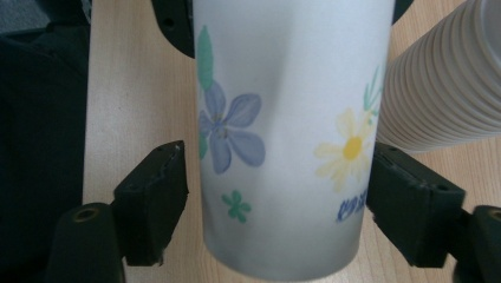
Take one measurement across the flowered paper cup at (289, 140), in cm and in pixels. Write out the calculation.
Physical size ≈ 4.3 cm
Edge pixels: (200, 140), (373, 140)
Size in the image = 373 - 200 = 173 px
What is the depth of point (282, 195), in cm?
6.1
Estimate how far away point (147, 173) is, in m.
0.073
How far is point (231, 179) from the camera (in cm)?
6.8
